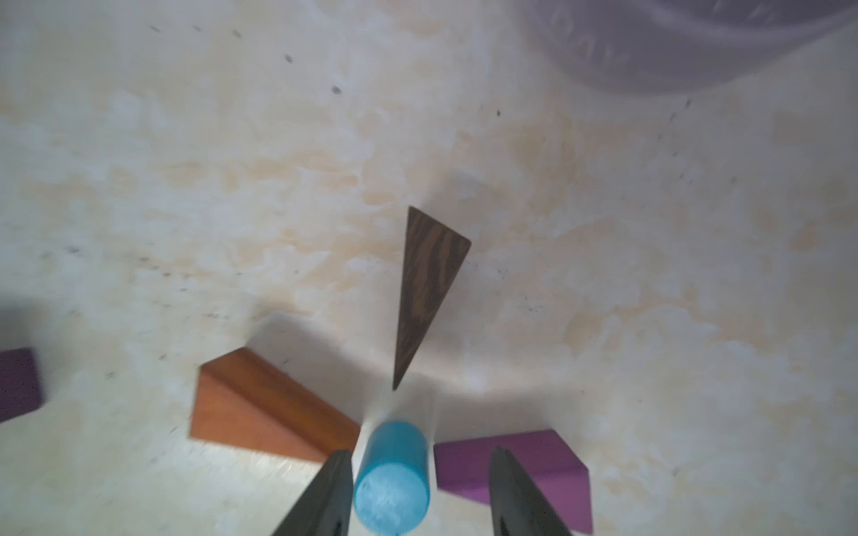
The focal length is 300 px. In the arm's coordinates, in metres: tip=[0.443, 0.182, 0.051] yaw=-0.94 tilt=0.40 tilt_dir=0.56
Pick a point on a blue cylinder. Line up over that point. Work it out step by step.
Blue cylinder: at (392, 477)
Where the gripper would land: (422, 397)
Gap right in the image ≈ -0.012 m
Gap up in the image ≈ -0.015 m
Image right, in the arm's axes = (cos(yaw), sin(yaw)) = (cos(-0.94), sin(-0.94)) = (0.590, -0.808)
Image up, in the arm's axes = (-sin(yaw), cos(yaw)) = (0.808, 0.590)
Move = gap right × image right + gap up × image up = -0.012 × (0.590, -0.808) + (-0.015) × (0.808, 0.590) = (-0.019, 0.001) m
Target = tip + move = (0.443, 0.182) + (-0.019, 0.001) = (0.424, 0.183) m
Distance to move = √((-0.019)² + 0.001²) = 0.019 m
Lined up before the move (within 0.02 m)? 0.019 < 0.02, so yes
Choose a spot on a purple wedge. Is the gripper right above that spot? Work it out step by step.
Purple wedge: at (533, 463)
Where the gripper would land: (422, 397)
Gap right in the image ≈ 0.045 m
Gap up in the image ≈ -0.019 m
Image right, in the arm's axes = (cos(yaw), sin(yaw)) = (cos(-0.94), sin(-0.94)) = (0.590, -0.808)
Image up, in the arm's axes = (-sin(yaw), cos(yaw)) = (0.808, 0.590)
Move = gap right × image right + gap up × image up = 0.045 × (0.590, -0.808) + (-0.019) × (0.808, 0.590) = (0.011, -0.048) m
Target = tip + move = (0.443, 0.182) + (0.011, -0.048) = (0.454, 0.134) m
Distance to move = √(0.011² + (-0.048)²) = 0.049 m
Lined up (within 0.02 m)? 0.049 ≥ 0.02, so no
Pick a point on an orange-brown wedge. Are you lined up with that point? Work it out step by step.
Orange-brown wedge: at (265, 413)
Where the gripper would land: (422, 397)
Gap right in the image ≈ -0.059 m
Gap up in the image ≈ 0.005 m (as if seen from straight overhead; perspective puts the point's pixel below the landing spot)
Image right, in the arm's axes = (cos(yaw), sin(yaw)) = (cos(-0.94), sin(-0.94)) = (0.590, -0.808)
Image up, in the arm's axes = (-sin(yaw), cos(yaw)) = (0.808, 0.590)
Move = gap right × image right + gap up × image up = -0.059 × (0.590, -0.808) + 0.005 × (0.808, 0.590) = (-0.031, 0.051) m
Target = tip + move = (0.443, 0.182) + (-0.031, 0.051) = (0.412, 0.233) m
Distance to move = √((-0.031)² + 0.051²) = 0.060 m
Lined up (within 0.02 m)? 0.060 ≥ 0.02, so no
